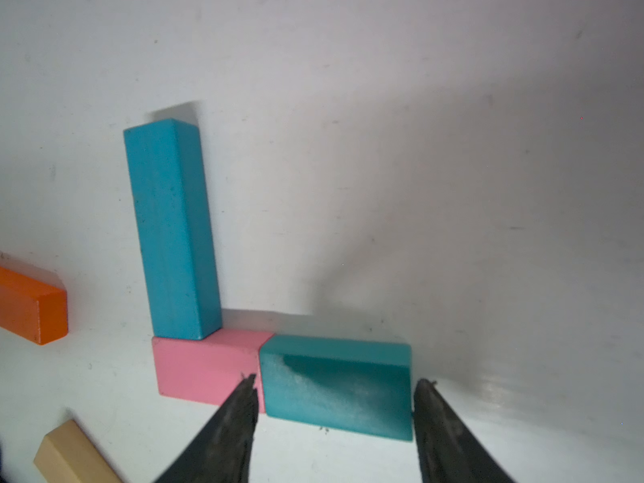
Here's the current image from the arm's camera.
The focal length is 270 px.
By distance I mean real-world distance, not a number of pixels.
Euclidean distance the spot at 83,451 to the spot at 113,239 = 13 cm
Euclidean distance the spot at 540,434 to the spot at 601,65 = 12 cm
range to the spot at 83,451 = 17 cm
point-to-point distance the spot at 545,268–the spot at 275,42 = 12 cm
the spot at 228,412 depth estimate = 8 cm
